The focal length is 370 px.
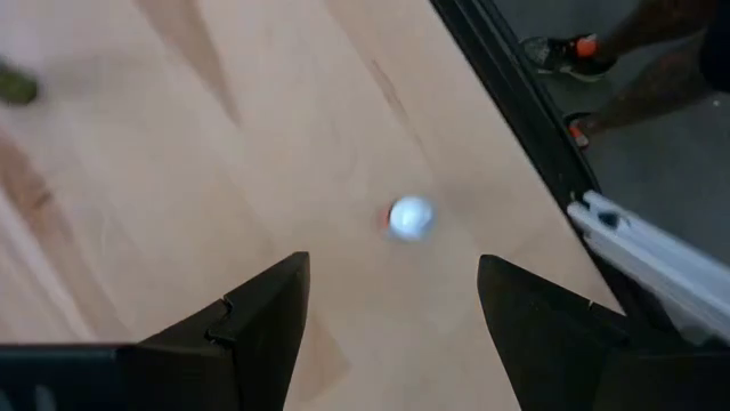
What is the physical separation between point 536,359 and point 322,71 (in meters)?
0.17

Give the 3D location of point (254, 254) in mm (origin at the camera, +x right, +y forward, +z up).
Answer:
(-57, 186, -23)

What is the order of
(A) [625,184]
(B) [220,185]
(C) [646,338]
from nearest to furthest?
(C) [646,338] < (B) [220,185] < (A) [625,184]

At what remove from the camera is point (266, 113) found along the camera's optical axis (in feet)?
0.62

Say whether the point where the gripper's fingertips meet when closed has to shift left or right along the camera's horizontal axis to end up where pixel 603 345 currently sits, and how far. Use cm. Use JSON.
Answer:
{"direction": "right", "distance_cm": 2.9}

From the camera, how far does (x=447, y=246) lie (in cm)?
19.8

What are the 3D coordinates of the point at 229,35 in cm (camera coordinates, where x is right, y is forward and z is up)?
(-7.2, 19.2, 9.0)

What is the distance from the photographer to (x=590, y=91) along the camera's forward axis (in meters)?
1.09

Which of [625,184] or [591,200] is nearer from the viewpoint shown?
[591,200]

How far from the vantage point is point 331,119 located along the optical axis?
0.19 metres

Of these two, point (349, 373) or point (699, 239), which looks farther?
point (699, 239)

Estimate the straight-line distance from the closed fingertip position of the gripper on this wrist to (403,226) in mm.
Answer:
48

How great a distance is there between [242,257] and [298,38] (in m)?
0.12

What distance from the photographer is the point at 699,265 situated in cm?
16.4

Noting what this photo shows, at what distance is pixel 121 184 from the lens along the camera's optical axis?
176 mm

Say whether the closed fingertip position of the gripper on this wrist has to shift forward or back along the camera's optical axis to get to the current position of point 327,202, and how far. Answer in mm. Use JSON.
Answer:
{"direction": "forward", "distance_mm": 83}

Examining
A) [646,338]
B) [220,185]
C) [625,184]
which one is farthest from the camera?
[625,184]

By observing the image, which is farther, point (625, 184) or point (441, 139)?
point (625, 184)

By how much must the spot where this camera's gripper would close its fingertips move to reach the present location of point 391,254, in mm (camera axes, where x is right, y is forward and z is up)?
(2, 85, -5)

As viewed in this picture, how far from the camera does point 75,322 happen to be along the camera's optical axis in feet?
0.56

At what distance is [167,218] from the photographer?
18.0cm

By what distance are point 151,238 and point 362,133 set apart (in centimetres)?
11.7

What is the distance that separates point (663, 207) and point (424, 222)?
125.7 centimetres

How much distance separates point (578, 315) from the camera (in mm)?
70

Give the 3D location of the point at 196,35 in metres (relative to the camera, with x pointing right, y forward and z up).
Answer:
(-0.089, 0.190, 0.089)

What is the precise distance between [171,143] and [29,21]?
0.09 metres
